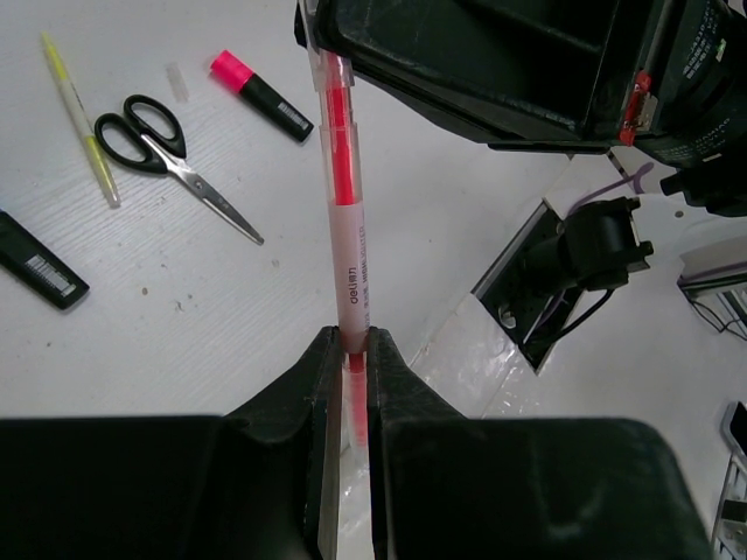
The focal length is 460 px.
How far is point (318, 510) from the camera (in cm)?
6.8
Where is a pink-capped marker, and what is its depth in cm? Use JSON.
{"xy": [237, 76], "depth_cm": 41.8}
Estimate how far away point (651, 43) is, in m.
0.126
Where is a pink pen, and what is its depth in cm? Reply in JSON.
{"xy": [330, 69], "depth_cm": 10.8}
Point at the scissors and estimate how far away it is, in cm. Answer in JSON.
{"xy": [165, 154], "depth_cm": 37.7}
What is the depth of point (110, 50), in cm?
37.9
